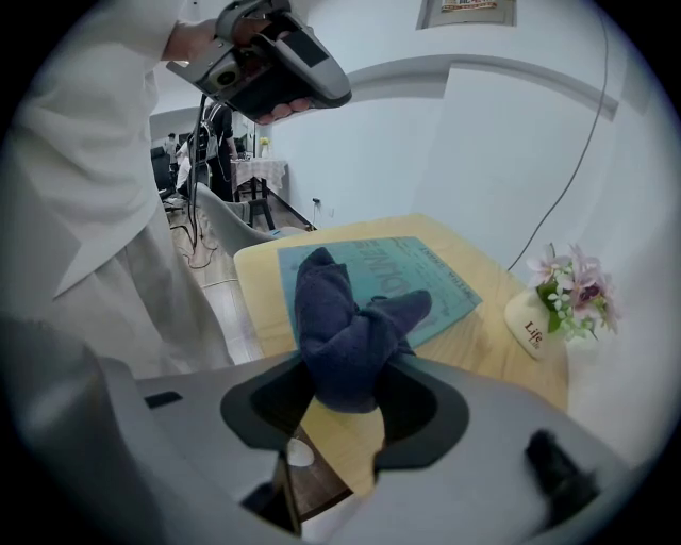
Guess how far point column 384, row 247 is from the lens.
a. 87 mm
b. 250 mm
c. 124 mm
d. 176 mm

b

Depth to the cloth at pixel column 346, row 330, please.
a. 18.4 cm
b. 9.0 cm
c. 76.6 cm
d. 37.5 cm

b

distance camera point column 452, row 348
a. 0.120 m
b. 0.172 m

b

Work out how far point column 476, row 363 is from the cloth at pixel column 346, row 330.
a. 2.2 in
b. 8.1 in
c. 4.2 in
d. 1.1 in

b

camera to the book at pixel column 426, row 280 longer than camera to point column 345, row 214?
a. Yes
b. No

b

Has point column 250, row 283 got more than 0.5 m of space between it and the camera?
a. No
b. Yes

a

